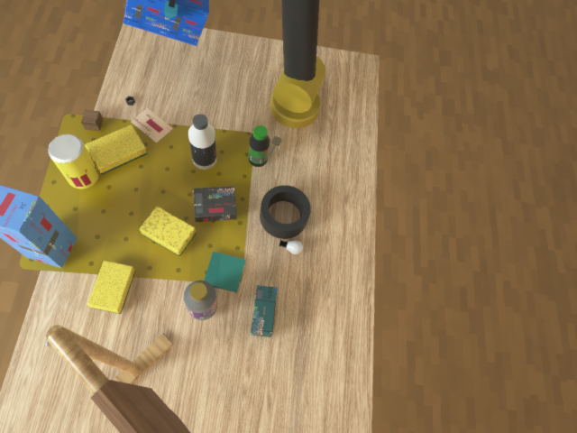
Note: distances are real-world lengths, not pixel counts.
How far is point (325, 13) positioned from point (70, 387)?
227.9 cm

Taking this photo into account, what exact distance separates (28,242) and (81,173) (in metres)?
0.203

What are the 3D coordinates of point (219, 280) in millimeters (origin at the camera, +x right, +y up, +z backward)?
(-142, -131, -934)

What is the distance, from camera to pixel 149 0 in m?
0.941

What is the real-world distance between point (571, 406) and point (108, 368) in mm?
1793

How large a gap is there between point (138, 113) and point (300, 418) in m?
0.771

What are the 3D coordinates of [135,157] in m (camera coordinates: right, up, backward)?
(-0.347, 0.134, -1.026)

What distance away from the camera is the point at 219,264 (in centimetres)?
94.7

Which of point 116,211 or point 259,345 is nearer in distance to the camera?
point 259,345

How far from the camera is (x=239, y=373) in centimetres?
87.6

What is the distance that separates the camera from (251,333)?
0.885 metres

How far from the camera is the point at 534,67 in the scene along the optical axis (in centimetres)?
250.5

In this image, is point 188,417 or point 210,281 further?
point 210,281

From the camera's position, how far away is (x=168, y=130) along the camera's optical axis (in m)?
1.073

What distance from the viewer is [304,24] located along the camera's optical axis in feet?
2.826

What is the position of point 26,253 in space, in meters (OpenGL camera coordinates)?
(-0.512, -0.073, -0.885)

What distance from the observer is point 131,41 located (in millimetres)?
1168

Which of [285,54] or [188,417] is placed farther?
[285,54]

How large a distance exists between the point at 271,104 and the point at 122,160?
373 mm

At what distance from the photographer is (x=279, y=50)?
3.971ft

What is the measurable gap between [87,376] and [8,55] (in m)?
2.248
